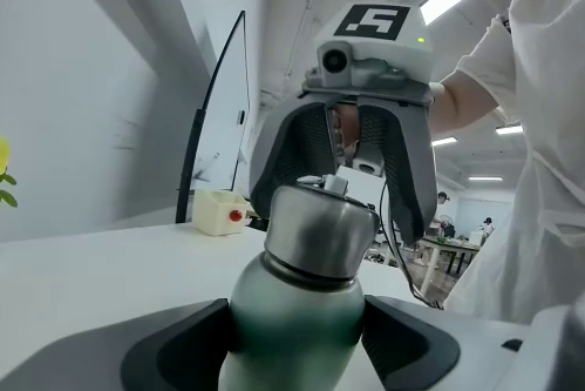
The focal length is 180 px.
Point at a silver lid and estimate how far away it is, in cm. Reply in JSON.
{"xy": [319, 233], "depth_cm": 7.7}
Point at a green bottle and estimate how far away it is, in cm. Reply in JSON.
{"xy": [296, 344], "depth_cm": 7.1}
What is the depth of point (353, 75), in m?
0.109
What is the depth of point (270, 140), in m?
0.119
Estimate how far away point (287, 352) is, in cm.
7.1
